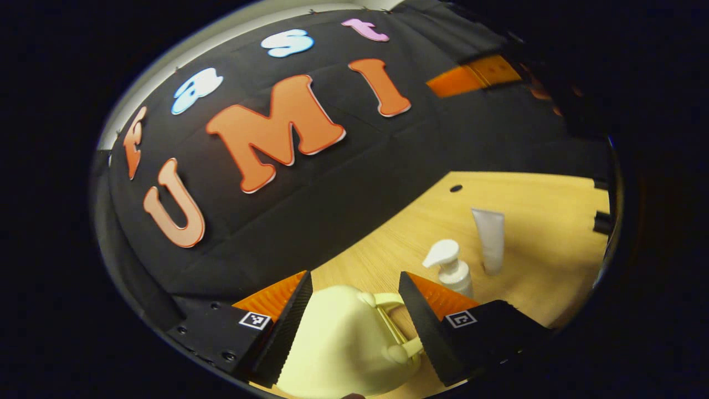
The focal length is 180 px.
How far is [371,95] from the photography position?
46.3 centimetres

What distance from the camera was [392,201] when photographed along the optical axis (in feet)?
1.88

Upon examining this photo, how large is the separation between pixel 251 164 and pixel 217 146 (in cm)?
12.2

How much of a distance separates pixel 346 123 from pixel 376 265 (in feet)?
1.49

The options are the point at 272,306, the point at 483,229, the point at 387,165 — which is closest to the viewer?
the point at 272,306

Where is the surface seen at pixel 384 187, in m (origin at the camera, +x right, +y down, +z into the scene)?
(0.097, -0.051, 0.550)

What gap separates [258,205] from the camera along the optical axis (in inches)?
16.53

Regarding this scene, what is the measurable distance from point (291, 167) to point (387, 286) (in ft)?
1.33

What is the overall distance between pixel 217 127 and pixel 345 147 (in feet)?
1.24

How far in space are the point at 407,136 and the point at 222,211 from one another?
0.63m

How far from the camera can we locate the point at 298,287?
10.8 centimetres

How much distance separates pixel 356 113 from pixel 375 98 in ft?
0.33

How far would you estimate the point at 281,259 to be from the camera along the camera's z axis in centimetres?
47.3

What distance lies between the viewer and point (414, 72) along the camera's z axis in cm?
46.7

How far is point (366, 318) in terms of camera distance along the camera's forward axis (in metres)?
0.19

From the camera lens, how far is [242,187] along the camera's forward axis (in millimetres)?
390

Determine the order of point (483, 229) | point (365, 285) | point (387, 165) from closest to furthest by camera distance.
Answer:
point (483, 229)
point (365, 285)
point (387, 165)

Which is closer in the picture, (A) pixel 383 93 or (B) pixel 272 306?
(B) pixel 272 306

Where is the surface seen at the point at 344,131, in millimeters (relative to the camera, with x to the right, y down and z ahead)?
(-29, -223, 461)

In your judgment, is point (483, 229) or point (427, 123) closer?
point (483, 229)

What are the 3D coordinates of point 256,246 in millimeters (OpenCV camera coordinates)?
(-284, 150, 435)

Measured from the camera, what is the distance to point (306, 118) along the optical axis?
410 millimetres
